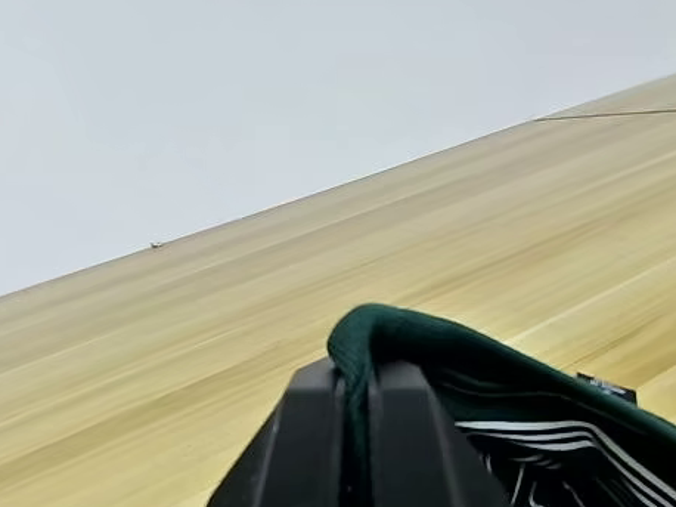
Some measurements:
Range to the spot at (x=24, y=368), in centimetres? approximately 41.6 centimetres
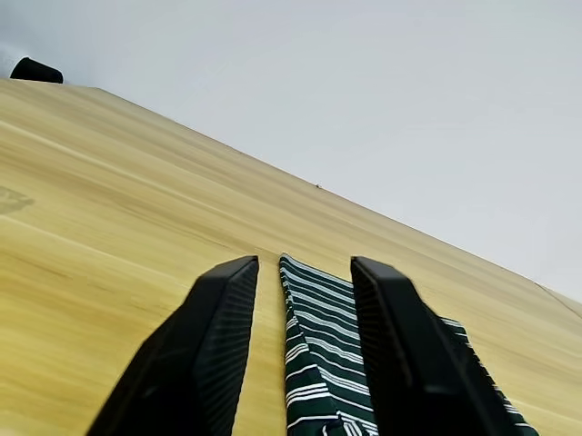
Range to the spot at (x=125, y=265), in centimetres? approximately 25.3 centimetres
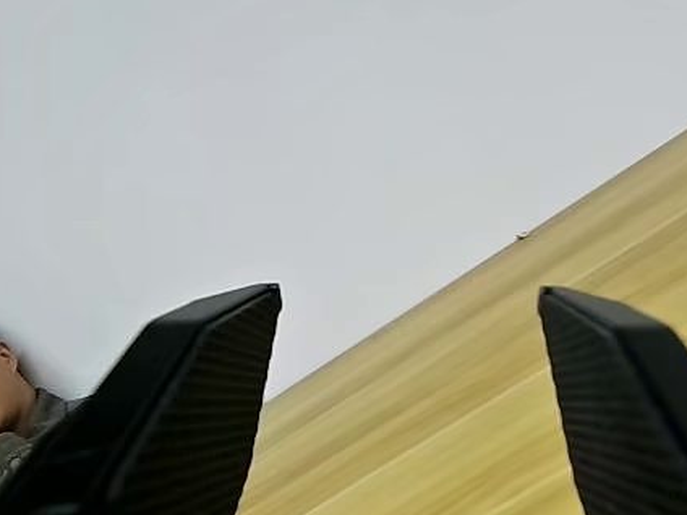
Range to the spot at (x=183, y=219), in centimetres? approximately 71.7 centimetres
